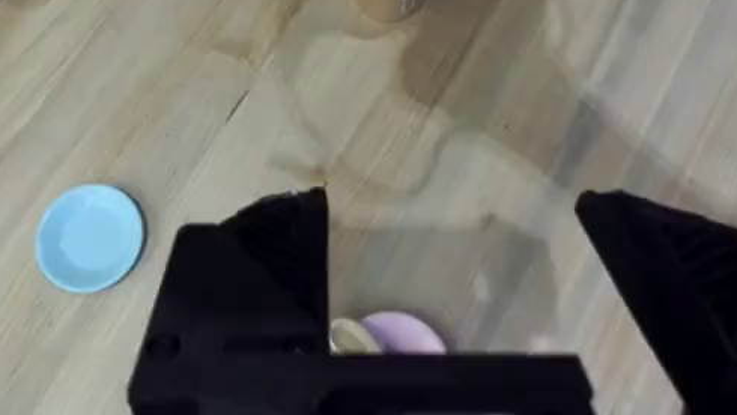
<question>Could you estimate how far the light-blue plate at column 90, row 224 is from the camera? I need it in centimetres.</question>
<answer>Its depth is about 40.6 centimetres.</answer>
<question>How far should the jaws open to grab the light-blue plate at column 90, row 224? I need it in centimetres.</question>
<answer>I'd put it at 7.8 centimetres.</answer>
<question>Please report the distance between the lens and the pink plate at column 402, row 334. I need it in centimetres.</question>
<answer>Looks like 37.7 centimetres.</answer>
